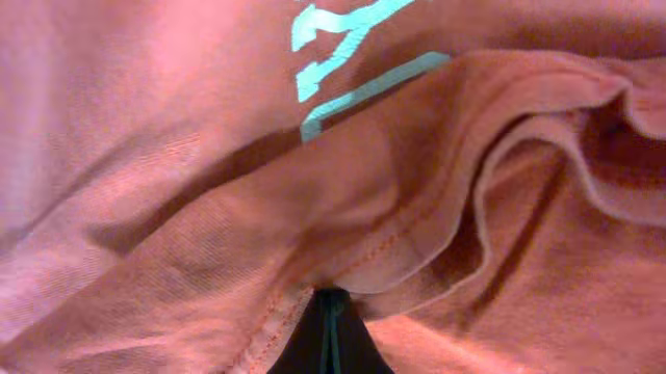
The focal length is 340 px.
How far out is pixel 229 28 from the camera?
9.4 centimetres

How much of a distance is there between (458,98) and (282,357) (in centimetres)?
7.5

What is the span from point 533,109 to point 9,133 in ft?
0.487

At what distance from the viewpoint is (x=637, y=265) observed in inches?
3.67

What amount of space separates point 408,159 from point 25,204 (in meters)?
0.119

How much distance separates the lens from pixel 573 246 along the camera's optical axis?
95 mm

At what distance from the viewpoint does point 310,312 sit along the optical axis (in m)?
0.078

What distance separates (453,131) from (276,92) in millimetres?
50

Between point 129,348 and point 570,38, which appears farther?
point 129,348

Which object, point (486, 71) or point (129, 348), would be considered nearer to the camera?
point (486, 71)

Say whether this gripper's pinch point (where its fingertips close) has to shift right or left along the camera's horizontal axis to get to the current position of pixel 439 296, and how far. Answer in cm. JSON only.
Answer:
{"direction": "right", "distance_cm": 3.1}

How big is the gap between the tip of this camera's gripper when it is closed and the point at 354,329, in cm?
2.7

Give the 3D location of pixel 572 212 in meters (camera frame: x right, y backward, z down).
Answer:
(0.067, -0.094, 0.007)

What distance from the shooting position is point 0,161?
0.102 metres

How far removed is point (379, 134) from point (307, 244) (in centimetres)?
3.8

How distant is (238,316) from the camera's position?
0.104 meters

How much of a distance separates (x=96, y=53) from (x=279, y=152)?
0.196 feet

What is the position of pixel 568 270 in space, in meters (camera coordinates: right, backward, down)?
(0.067, -0.096, 0.024)

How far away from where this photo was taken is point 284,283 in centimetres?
10.2

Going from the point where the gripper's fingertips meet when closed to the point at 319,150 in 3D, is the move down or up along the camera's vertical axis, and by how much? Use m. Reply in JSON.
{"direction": "up", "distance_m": 0.044}

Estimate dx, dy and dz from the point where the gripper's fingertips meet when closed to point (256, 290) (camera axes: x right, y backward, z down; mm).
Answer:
(-23, -7, -3)

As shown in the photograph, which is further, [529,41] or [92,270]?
[92,270]

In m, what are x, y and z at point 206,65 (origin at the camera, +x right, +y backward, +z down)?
(-0.036, -0.096, -0.035)

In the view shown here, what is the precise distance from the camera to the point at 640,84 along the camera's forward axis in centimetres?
8.4

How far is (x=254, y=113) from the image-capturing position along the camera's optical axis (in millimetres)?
96
